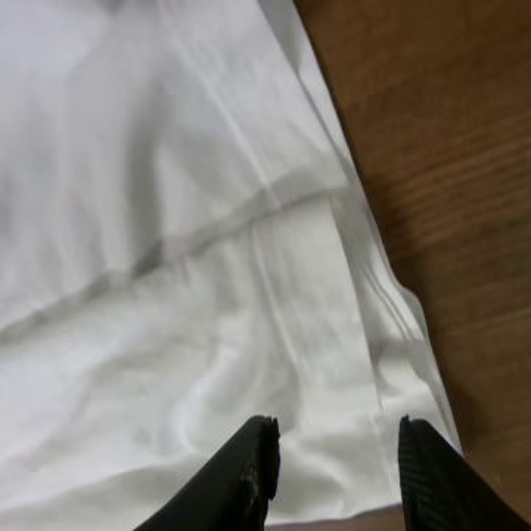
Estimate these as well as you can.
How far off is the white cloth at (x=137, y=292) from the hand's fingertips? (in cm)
11.0 centimeters, roughly.
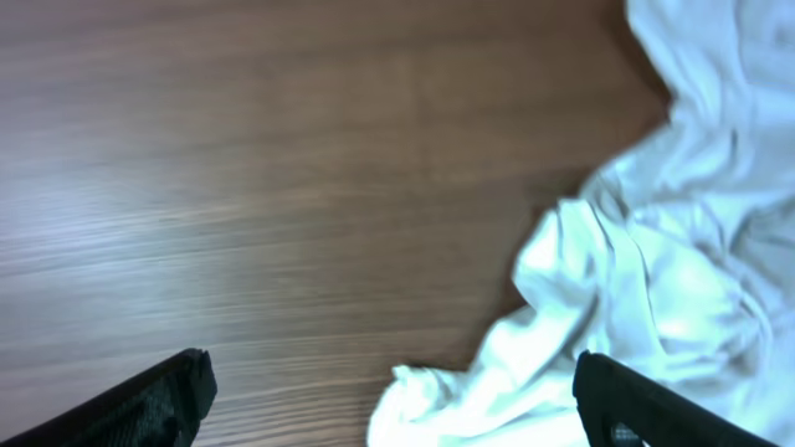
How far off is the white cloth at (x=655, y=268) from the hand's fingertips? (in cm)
23.2 centimeters, roughly.
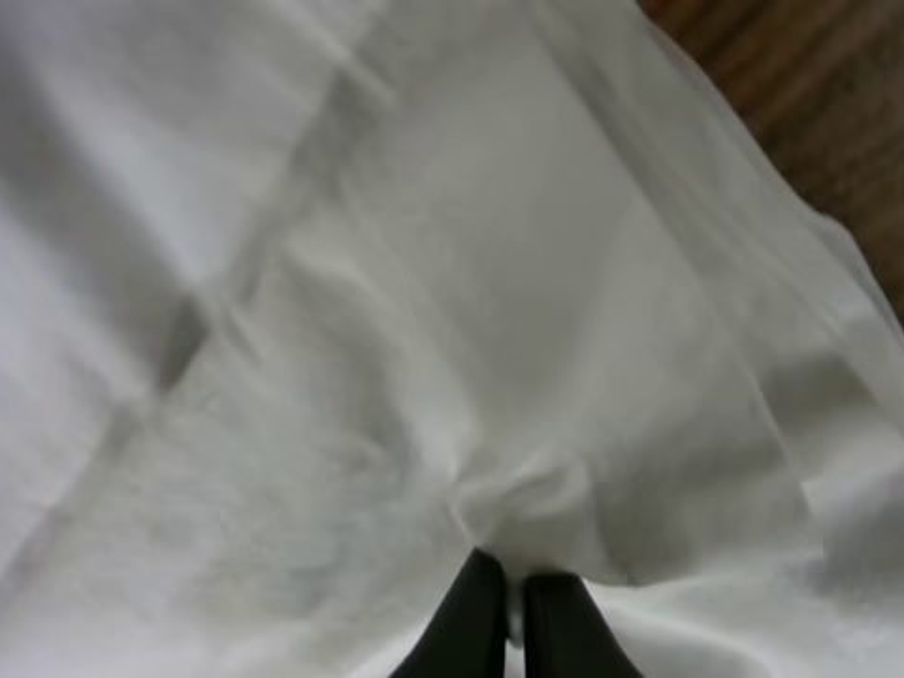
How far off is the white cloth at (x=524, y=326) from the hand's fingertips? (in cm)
3.7 centimeters, roughly.
